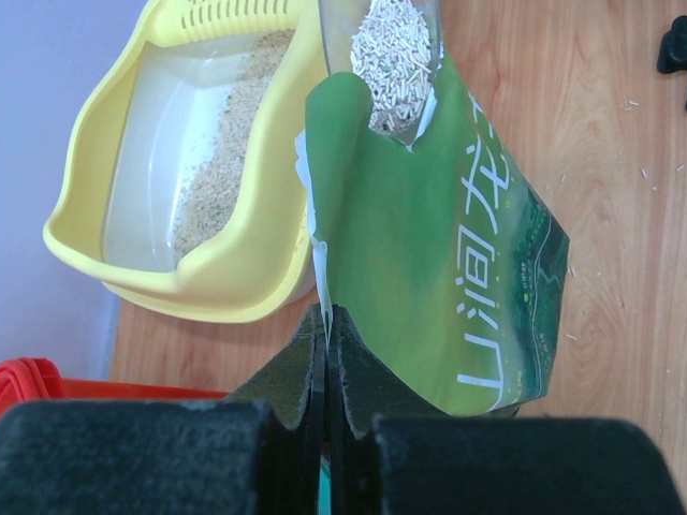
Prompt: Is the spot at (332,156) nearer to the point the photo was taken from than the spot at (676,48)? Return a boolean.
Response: true

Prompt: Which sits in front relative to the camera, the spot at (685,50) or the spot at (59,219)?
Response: spot at (685,50)

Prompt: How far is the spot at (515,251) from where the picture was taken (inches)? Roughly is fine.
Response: 10

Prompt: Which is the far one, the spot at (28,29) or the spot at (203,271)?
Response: spot at (28,29)

